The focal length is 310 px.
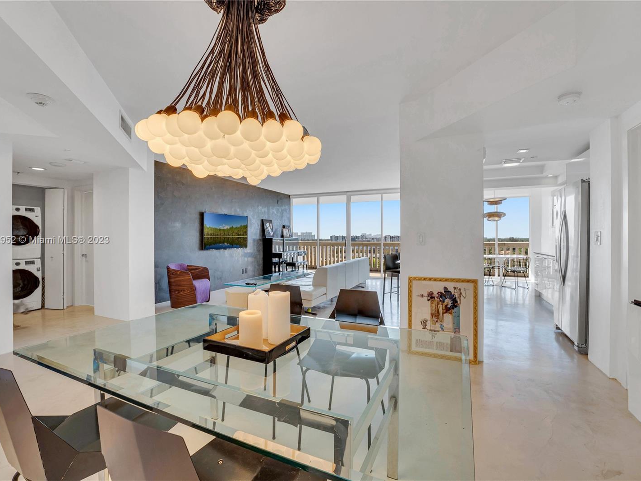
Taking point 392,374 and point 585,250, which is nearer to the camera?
point 392,374

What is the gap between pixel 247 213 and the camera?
753 cm

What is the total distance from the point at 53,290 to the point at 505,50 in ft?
22.2

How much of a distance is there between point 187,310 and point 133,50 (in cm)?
187

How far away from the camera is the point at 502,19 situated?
71.8 inches

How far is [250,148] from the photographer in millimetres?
1523

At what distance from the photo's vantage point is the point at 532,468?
159cm

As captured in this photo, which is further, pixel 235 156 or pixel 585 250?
pixel 585 250

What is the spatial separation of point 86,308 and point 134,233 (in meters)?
1.99

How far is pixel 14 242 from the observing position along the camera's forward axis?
4.74 metres

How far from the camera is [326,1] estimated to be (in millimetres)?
1711

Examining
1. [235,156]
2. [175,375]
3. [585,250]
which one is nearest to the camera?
[175,375]

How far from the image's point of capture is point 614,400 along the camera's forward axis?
2210 mm

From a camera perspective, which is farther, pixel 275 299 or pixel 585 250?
pixel 585 250

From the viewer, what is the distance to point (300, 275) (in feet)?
19.7

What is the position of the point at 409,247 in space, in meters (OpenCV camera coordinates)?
(0.87, 0.07, 3.05)

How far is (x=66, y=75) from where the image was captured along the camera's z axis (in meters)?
1.91

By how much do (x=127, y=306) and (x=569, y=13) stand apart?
5.30 m

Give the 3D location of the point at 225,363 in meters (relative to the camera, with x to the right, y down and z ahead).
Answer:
(-0.44, 0.57, 1.47)

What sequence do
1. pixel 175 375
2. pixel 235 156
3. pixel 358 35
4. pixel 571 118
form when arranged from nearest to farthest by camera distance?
pixel 175 375
pixel 235 156
pixel 358 35
pixel 571 118

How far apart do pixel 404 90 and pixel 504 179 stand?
13.0ft

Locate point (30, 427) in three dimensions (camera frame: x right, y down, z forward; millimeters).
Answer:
(-947, 609, 1043)

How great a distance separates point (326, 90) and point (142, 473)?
2.77 metres
